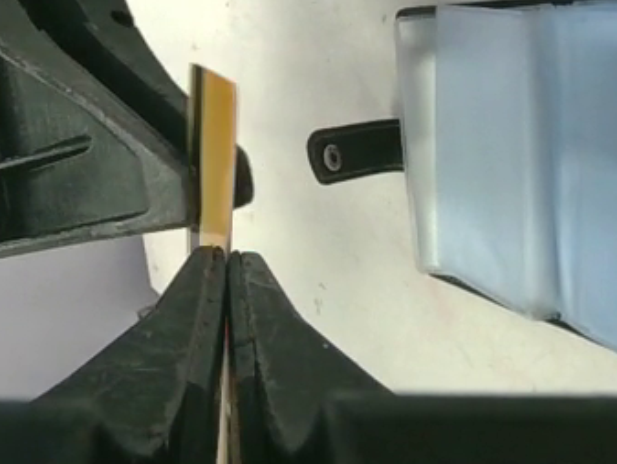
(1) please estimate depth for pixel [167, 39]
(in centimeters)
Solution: 55.5
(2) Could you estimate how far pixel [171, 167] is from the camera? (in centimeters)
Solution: 18.1
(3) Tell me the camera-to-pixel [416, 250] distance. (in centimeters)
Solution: 29.9
